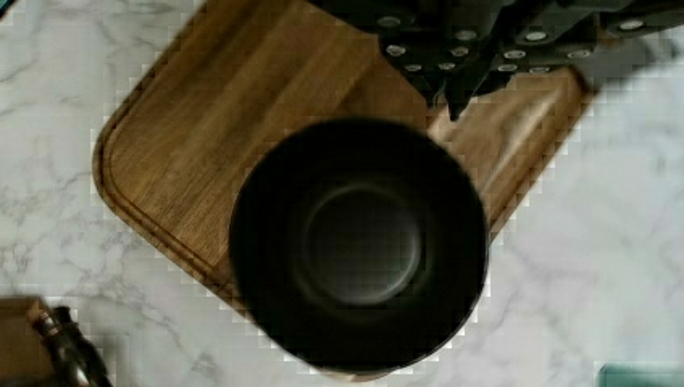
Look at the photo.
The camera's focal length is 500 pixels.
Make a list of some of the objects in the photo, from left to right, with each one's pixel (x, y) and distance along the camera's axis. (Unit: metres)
wooden cutting board: [23, 353]; 0.364 m
dark metal object: [76, 362]; 0.321 m
wooden cutting board: [173, 162]; 0.413 m
black bowl: [358, 245]; 0.381 m

